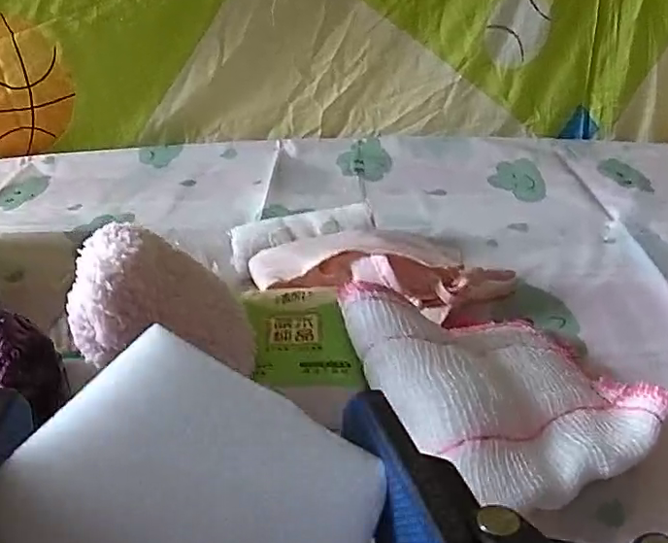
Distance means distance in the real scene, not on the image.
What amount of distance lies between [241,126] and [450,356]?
372 mm

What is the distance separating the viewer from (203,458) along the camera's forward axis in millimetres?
93

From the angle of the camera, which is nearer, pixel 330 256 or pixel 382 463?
pixel 382 463

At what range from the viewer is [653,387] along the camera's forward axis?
0.184m

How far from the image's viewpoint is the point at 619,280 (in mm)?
314

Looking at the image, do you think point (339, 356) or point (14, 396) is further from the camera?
point (339, 356)

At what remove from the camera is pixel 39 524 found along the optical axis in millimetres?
78

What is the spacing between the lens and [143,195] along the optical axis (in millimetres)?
435

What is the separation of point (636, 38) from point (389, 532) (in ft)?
1.683

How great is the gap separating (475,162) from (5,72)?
1.346 feet

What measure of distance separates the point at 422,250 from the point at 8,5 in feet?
1.305

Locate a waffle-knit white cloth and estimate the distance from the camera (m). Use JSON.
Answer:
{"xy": [498, 412], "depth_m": 0.183}

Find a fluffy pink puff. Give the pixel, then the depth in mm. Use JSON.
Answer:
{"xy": [149, 305], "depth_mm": 192}

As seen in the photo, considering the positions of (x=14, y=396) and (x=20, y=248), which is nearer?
(x=14, y=396)

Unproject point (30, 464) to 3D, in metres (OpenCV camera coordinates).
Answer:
(-0.048, 0.032, 0.084)

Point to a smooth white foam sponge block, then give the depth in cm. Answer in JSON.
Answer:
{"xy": [178, 509], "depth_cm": 8.6}

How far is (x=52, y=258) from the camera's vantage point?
35.1 cm

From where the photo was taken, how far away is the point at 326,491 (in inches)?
3.67

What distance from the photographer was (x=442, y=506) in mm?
86

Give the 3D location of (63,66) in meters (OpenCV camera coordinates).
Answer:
(-0.228, -0.179, 0.455)
